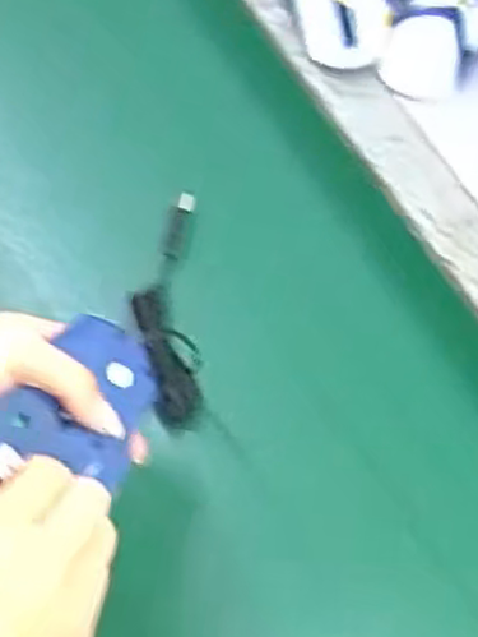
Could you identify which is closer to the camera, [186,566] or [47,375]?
[47,375]

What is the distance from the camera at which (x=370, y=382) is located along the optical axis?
0.610 meters

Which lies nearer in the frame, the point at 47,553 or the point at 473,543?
the point at 47,553

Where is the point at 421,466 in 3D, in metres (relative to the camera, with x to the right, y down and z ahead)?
(0.121, 0.098, 0.581)

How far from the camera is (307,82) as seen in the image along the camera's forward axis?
0.701 metres

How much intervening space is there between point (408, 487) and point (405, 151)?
0.256 m

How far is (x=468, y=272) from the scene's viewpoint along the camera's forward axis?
2.099 ft

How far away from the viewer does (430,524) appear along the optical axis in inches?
22.35

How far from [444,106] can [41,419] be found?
408mm

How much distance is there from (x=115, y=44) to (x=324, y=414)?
470mm

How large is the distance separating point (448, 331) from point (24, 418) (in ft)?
1.039

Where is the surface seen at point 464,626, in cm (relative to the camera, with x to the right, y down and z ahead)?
(14.3, 19.5, 54.8)

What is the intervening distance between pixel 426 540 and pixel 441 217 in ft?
0.773

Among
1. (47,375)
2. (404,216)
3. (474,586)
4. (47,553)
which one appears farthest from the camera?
(404,216)

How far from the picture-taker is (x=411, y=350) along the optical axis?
61.5 cm

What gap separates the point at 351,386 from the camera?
0.612 metres

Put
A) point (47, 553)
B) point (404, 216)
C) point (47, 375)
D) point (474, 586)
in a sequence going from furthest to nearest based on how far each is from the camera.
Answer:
point (404, 216) > point (474, 586) > point (47, 375) > point (47, 553)

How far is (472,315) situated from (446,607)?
201mm

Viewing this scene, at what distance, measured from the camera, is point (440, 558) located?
0.561m

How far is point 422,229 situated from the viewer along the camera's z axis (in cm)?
65.0

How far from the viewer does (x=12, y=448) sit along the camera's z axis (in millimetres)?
414

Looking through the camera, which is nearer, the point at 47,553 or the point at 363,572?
the point at 47,553

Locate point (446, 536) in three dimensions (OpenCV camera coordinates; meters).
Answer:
(0.134, 0.141, 0.564)
